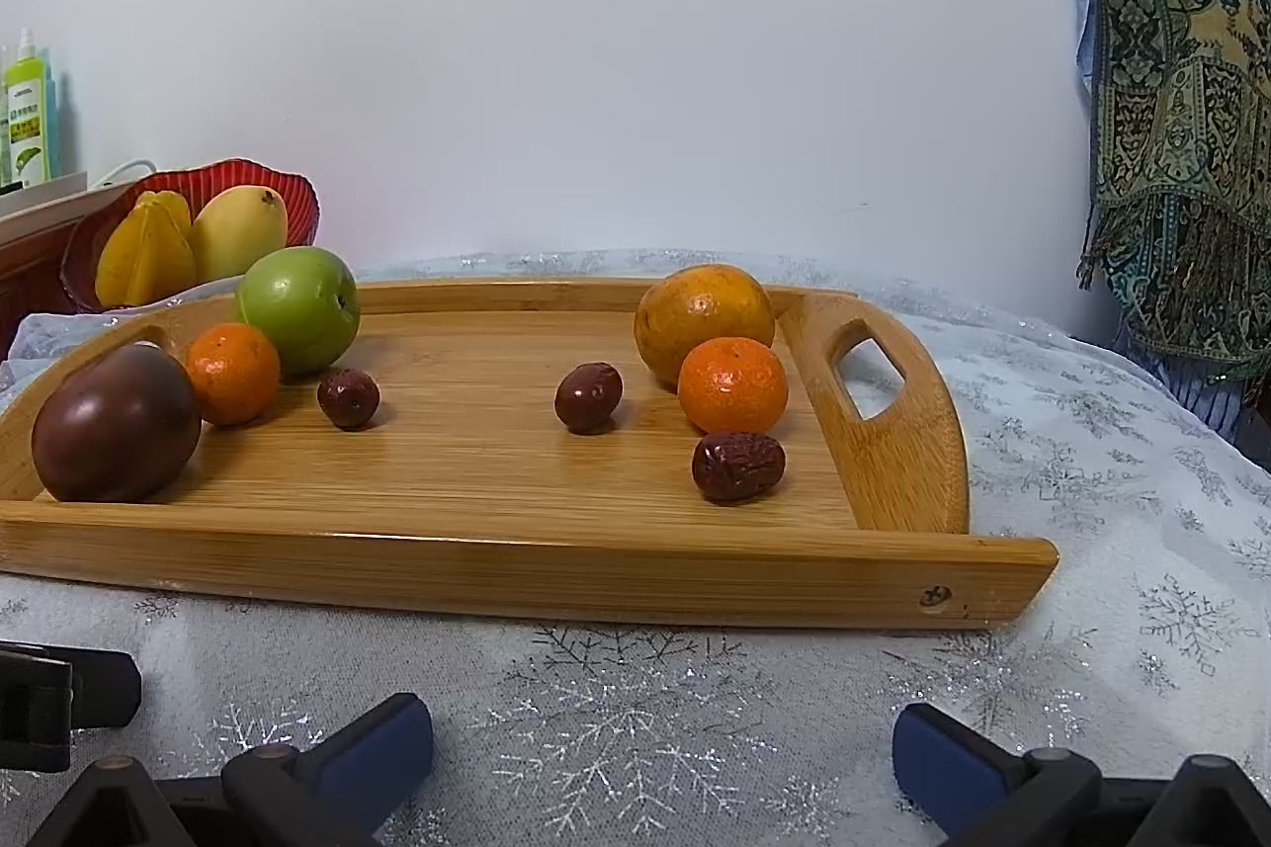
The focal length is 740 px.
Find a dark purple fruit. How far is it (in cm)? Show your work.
Location: (592, 390)
Edges: (566, 426), (610, 365)
Span in the image = sqrt((610 - 566)^2 + (426 - 365)^2) = 75 px
Real span ≈ 2.6 cm
Distance from the camera = focal length * real span / span in the image = 740 * 2.6 / 75 = 25.7 cm
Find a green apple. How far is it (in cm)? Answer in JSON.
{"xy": [301, 296], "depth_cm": 26.5}
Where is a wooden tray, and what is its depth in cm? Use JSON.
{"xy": [471, 524], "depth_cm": 16.6}
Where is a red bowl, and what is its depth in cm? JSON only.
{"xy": [306, 211], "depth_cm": 48.1}
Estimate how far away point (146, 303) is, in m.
0.391
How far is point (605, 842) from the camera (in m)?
0.131
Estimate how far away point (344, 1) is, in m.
0.523
